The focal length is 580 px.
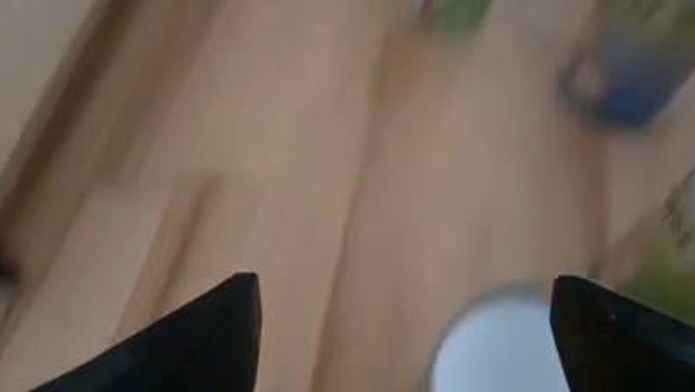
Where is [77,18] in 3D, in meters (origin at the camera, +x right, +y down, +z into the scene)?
(-0.140, -0.092, 0.302)

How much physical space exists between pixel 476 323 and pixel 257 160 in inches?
6.85

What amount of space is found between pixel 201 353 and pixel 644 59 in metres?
0.303

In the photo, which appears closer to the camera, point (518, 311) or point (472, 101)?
point (518, 311)

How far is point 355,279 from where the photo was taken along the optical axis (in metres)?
0.286

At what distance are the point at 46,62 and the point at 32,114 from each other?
3.0 cm

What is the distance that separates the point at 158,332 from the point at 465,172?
10.35 inches

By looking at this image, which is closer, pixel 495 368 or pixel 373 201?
pixel 495 368

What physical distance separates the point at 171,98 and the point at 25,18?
81 mm

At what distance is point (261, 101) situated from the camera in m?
0.337

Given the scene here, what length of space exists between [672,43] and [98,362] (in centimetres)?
30.9

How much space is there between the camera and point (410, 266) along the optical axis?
291mm

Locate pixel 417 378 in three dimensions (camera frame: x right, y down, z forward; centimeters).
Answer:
(3.3, 8.5, 26.4)

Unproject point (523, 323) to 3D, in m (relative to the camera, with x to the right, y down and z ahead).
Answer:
(0.057, 0.041, 0.181)

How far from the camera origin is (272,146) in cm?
32.2

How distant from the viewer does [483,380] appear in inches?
6.76

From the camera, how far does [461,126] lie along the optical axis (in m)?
0.338

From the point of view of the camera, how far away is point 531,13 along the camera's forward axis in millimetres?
389

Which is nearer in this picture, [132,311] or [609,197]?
[132,311]

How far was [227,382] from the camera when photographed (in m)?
0.085

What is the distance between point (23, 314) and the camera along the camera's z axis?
0.267m

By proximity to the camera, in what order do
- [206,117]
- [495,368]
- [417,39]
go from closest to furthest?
[495,368] < [206,117] < [417,39]

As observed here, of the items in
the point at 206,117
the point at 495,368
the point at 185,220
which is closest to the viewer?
the point at 495,368
